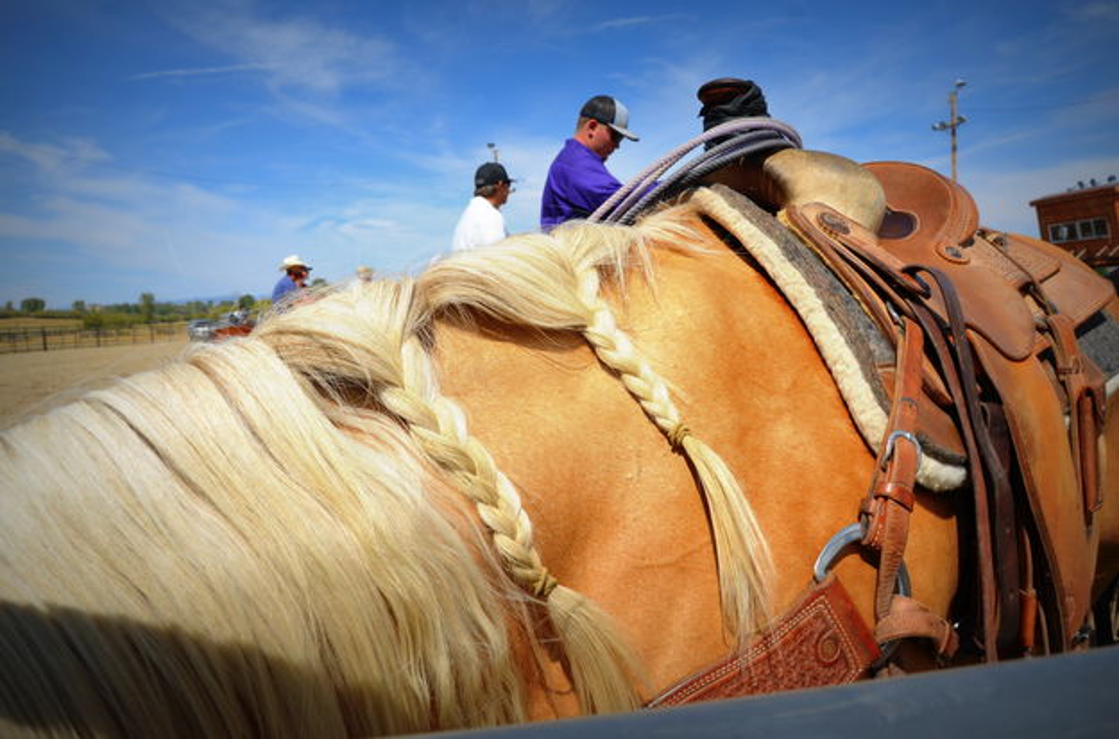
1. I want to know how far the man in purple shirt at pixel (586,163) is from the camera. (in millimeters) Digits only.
3167
